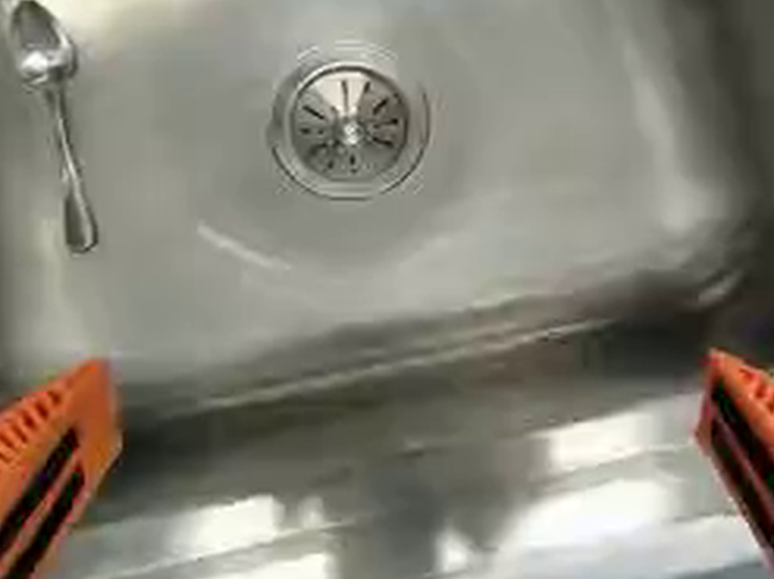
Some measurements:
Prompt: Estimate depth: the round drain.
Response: 53.4 centimeters

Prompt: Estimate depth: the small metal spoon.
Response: 51.7 centimeters

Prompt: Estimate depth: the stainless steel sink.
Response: 54.0 centimeters

